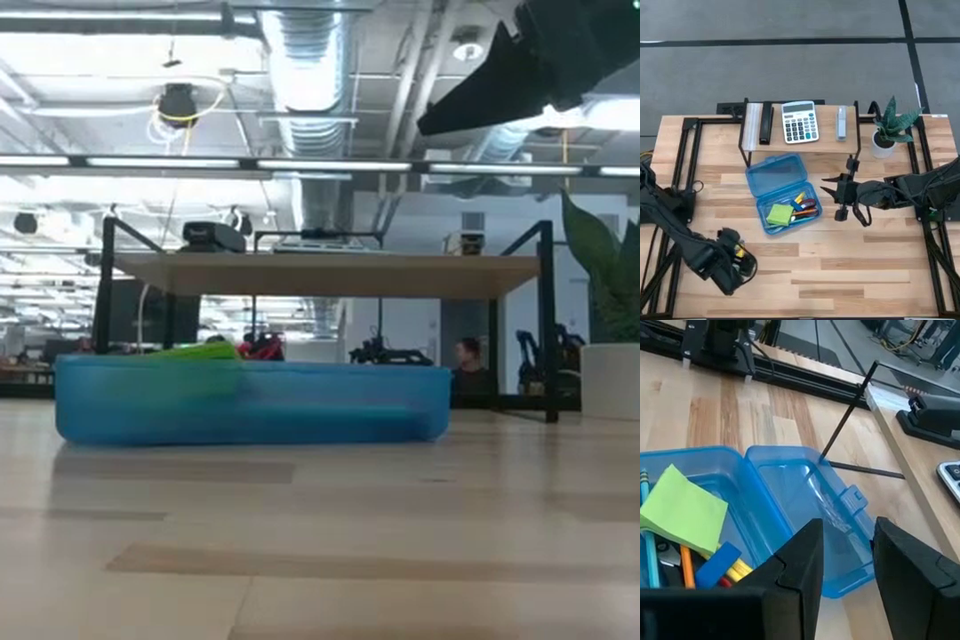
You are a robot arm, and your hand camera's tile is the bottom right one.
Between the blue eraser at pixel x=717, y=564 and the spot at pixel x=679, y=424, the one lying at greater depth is the spot at pixel x=679, y=424.
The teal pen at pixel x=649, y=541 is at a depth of 26.8 cm.
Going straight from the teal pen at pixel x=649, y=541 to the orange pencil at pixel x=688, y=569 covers 4.3 cm.
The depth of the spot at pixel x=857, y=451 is 54.4 cm.
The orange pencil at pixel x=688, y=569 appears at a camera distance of 26.7 cm.
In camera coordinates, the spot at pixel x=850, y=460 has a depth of 51.5 cm.
